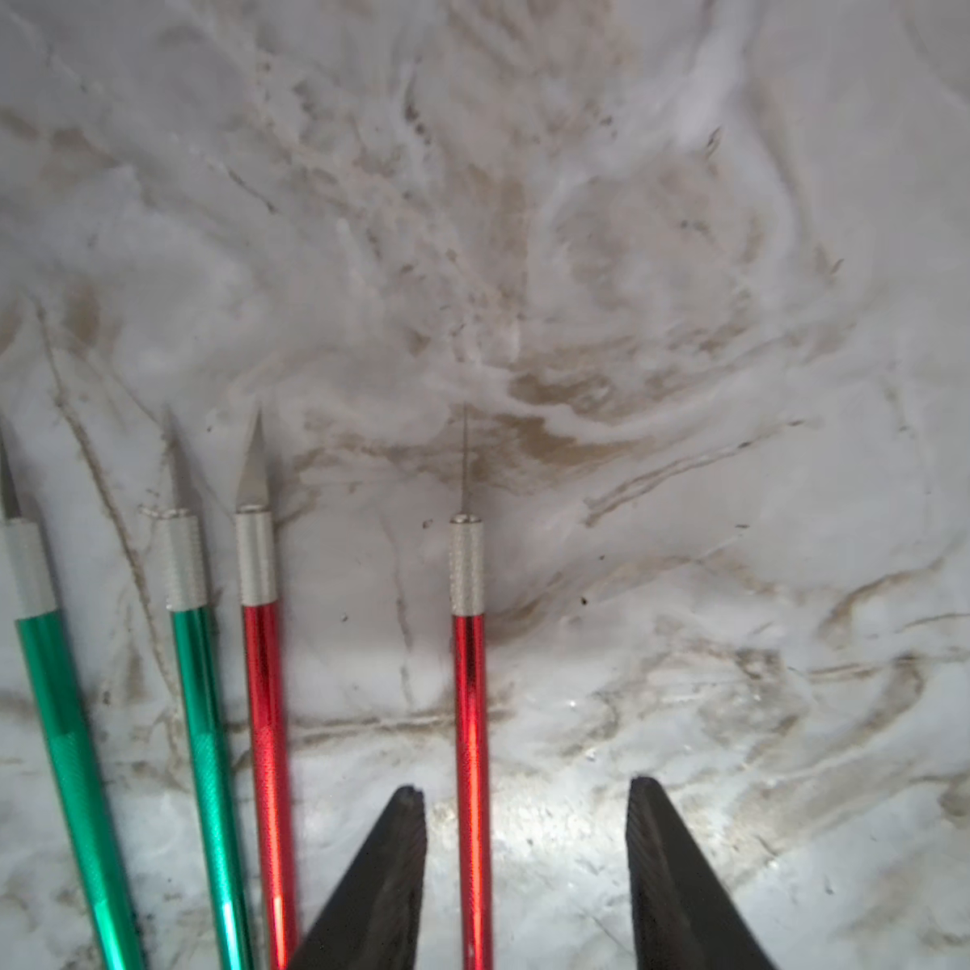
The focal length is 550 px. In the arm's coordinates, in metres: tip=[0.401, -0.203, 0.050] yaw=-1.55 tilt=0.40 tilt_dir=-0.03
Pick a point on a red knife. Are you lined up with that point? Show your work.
Red knife: at (471, 672)
Where the gripper would land: (515, 714)
Offset right in the picture ≈ -0.010 m
Offset up in the picture ≈ 0.011 m
Picture right, in the arm's axes = (cos(yaw), sin(yaw)) = (cos(-1.55), sin(-1.55)) = (0.021, -1.000)
Picture up, in the arm's axes = (-sin(yaw), cos(yaw)) = (1.000, 0.021)
Move = offset right × picture right + offset up × picture up = -0.010 × (0.021, -1.000) + 0.011 × (1.000, 0.021) = (0.011, 0.010) m
Goal = tip + move = (0.401, -0.203) + (0.011, 0.010) = (0.412, -0.193) m
Length of the move = √(0.011² + 0.010²) = 0.015 m
Lined up (within 0.02 m)? 0.015 < 0.02, so yes
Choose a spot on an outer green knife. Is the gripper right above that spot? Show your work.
Outer green knife: at (55, 714)
Where the gripper would land: (515, 714)
Offset right in the picture ≈ -0.107 m
Offset up in the picture ≈ 0.003 m
Picture right, in the arm's axes = (cos(yaw), sin(yaw)) = (cos(-1.55), sin(-1.55)) = (0.021, -1.000)
Picture up, in the arm's axes = (-sin(yaw), cos(yaw)) = (1.000, 0.021)
Move = offset right × picture right + offset up × picture up = -0.107 × (0.021, -1.000) + 0.003 × (1.000, 0.021) = (0.001, 0.107) m
Goal = tip + move = (0.401, -0.203) + (0.001, 0.107) = (0.402, -0.096) m
Length of the move = √(0.001² + 0.107²) = 0.107 m
Lined up (within 0.02 m)? 0.107 ≥ 0.02, so no
